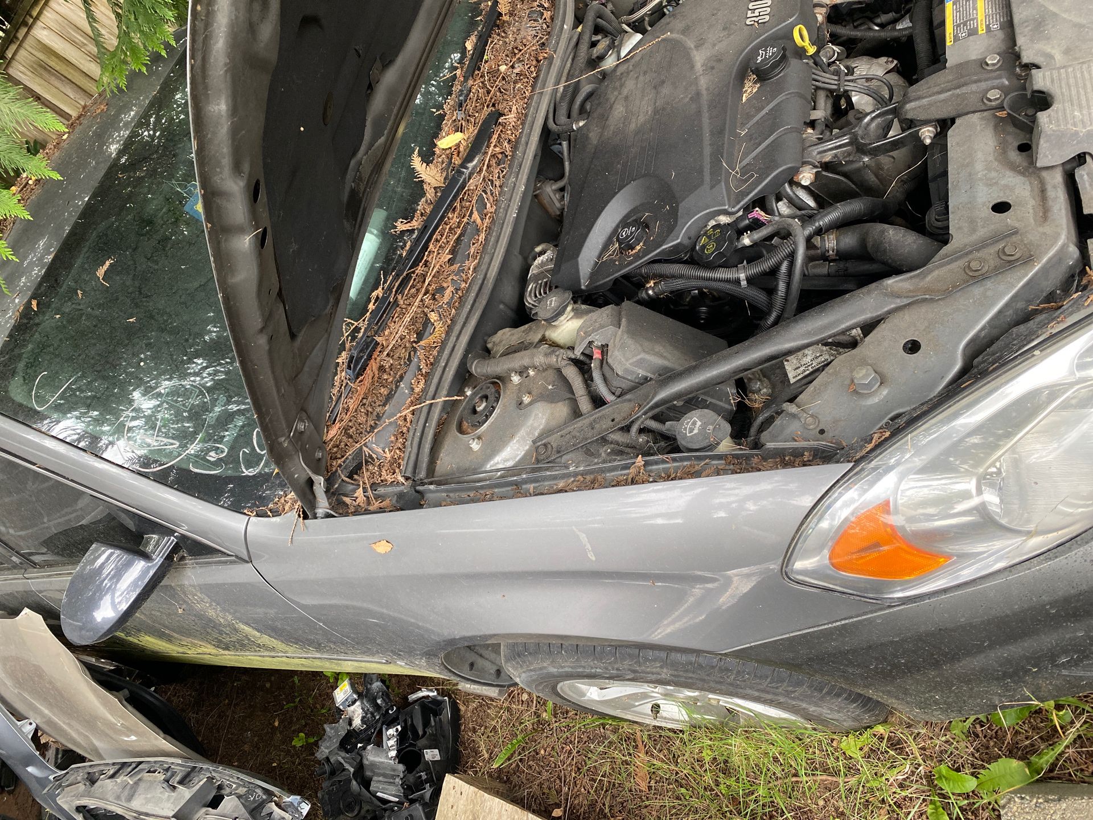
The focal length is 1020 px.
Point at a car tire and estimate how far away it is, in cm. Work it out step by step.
Pixel: (679, 685)
Endpoints: (505, 666), (886, 712)
Size in the image = sqrt((886 - 505)**2 + (712 - 666)**2) = 384 px
True size ~ 50.6 cm
Distance from the camera = focal length * true size / size in the image = 1020 * 50.6 / 384 = 134.4 cm
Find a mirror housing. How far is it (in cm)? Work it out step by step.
Pixel: (113, 587)
Endpoints: (64, 632), (176, 534)
Size in the image = sqrt((176 - 64)**2 + (632 - 534)**2) = 149 px
True size ~ 21.1 cm
Distance from the camera = focal length * true size / size in the image = 1020 * 21.1 / 149 = 144.4 cm
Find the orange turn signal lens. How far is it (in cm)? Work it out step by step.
Pixel: (880, 549)
Endpoints: (835, 539), (943, 563)
Size in the image = sqrt((943 - 835)**2 + (563 - 539)**2) = 111 px
True size ~ 11.8 cm
Distance from the camera = focal length * true size / size in the image = 1020 * 11.8 / 111 = 108.4 cm
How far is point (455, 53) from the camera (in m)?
1.76
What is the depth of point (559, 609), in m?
1.29
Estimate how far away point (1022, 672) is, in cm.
111.2
